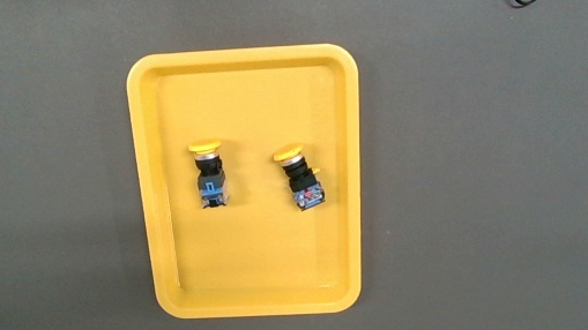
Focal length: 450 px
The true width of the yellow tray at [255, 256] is 265 mm.
